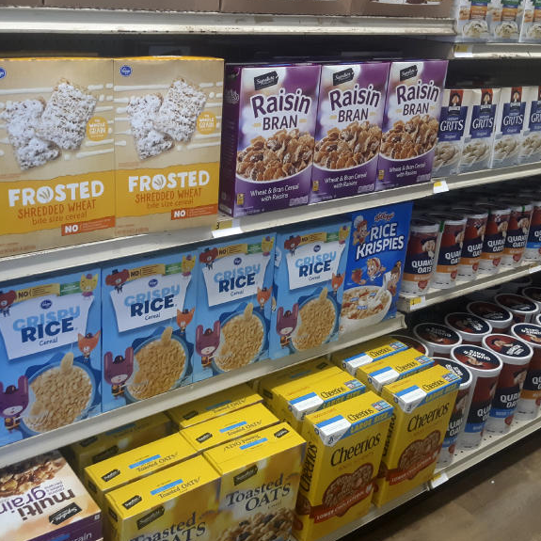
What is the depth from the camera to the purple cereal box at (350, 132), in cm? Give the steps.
Edges: (356, 63), (343, 197)
Real span parallel to the image plane ≈ 37.7 cm
Span in the image = sqrt((356 - 343)^2 + (197 - 63)^2) = 135 px
Focal length ≈ 650 px
Distance = focal length * real span / span in the image = 650 * 37.7 / 135 = 181.5 cm
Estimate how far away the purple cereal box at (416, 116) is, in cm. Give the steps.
Edges: (419, 60), (403, 186)
Real span parallel to the image plane ≈ 38.5 cm
Span in the image = sqrt((419 - 403)^2 + (186 - 60)^2) = 127 px
Distance = focal length * real span / span in the image = 650 * 38.5 / 127 = 197.0 cm
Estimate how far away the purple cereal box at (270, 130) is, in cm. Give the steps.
Edges: (271, 65), (260, 213)
Real span parallel to the image plane ≈ 37.9 cm
Span in the image = sqrt((271 - 260)^2 + (213 - 65)^2) = 148 px
Distance = focal length * real span / span in the image = 650 * 37.9 / 148 = 166.5 cm
